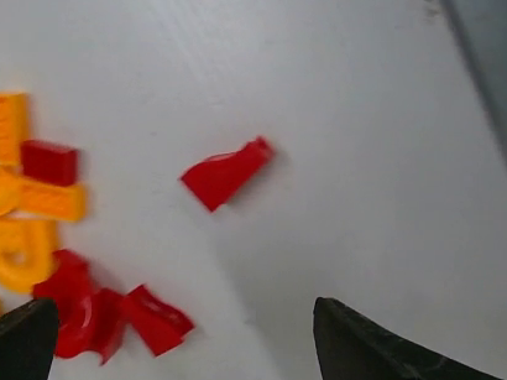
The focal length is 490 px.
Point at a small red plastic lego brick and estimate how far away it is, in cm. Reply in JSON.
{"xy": [214, 181], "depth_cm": 18.8}
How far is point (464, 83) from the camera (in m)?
0.16
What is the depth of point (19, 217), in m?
0.24
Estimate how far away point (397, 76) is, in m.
0.16
